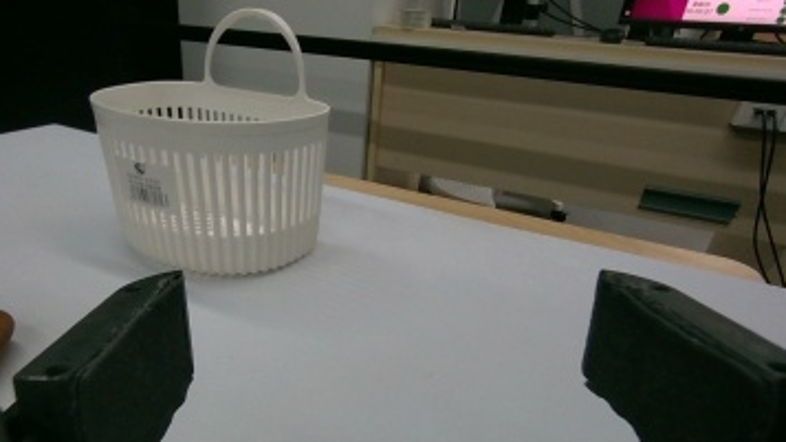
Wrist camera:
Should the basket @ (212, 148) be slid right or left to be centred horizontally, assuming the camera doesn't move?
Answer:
Right.
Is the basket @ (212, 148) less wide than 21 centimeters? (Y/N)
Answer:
Y.
